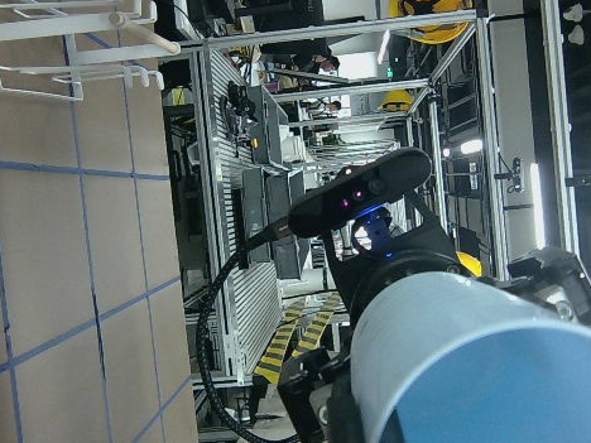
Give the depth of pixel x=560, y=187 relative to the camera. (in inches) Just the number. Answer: 52
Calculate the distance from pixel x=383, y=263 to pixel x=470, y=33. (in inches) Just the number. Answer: 74
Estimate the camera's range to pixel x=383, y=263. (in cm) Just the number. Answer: 31
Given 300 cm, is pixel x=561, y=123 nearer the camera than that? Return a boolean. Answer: True
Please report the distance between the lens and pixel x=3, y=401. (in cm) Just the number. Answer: 69
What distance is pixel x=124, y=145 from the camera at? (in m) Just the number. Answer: 1.13
